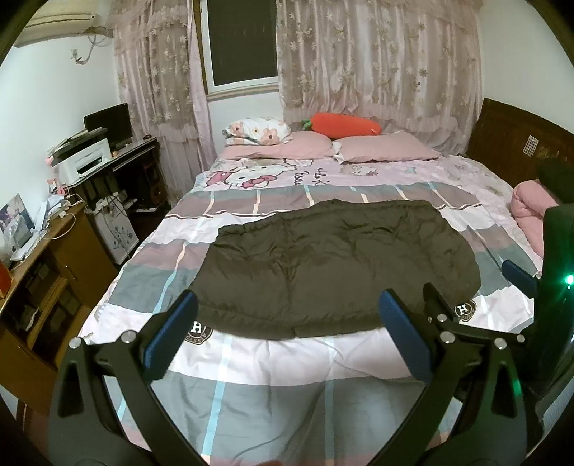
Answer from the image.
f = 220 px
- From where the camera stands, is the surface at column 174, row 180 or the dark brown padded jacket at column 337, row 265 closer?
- The dark brown padded jacket at column 337, row 265 sits closer.
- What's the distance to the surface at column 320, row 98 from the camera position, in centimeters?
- It's roughly 130.5 centimeters from the lens.
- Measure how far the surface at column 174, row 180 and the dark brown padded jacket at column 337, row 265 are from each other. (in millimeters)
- I'd say 1710 millimeters.
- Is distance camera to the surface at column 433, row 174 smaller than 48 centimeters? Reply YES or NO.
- NO
